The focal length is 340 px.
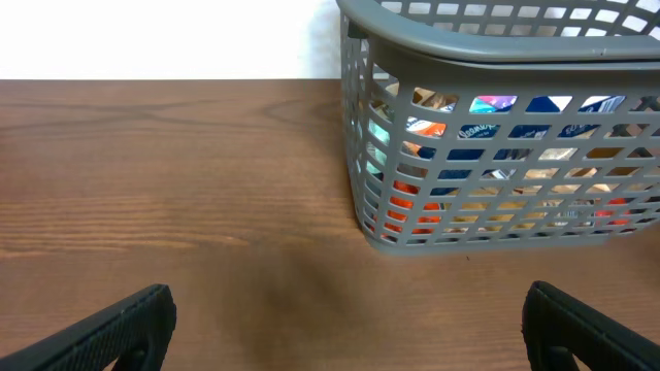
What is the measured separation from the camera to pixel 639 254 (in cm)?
41.9

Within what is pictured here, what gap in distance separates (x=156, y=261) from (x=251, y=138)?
0.22 metres

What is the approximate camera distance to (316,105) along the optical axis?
0.58 metres

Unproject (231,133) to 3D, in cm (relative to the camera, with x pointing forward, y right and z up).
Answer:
(51.9, -15.5, 8.2)

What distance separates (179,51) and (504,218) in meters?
0.56

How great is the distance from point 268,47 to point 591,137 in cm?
49.7

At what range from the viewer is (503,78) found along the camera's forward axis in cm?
18.1

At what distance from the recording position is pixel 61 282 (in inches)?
13.75

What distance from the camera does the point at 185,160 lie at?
18.74 inches

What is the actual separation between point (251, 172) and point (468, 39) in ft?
1.19

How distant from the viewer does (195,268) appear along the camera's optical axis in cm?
37.0

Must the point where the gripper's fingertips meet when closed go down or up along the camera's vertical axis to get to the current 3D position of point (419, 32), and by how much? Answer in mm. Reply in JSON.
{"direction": "up", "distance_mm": 106}

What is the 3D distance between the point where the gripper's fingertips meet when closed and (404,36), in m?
0.12

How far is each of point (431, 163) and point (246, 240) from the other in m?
0.25

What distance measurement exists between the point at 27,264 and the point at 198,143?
24.2 cm

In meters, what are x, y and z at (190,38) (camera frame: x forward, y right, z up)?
(0.554, -0.236, 0.247)

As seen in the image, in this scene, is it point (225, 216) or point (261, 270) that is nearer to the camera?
point (261, 270)

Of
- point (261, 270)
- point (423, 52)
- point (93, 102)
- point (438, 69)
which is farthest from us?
point (93, 102)

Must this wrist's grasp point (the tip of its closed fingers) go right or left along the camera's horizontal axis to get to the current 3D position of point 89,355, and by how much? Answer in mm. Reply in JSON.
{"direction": "left", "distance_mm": 49}

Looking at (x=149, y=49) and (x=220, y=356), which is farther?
(x=149, y=49)

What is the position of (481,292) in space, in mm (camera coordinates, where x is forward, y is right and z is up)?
(373, 167, -118)

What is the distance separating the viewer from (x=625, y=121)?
223 mm

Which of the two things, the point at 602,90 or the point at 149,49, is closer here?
the point at 602,90

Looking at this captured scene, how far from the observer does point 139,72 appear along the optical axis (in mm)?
589

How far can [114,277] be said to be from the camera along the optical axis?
1.169 ft

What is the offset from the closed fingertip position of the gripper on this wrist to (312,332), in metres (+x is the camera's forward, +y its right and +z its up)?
(0.238, -0.018, -0.112)

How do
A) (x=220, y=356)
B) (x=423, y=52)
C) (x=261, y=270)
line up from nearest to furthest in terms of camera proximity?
(x=423, y=52) → (x=220, y=356) → (x=261, y=270)
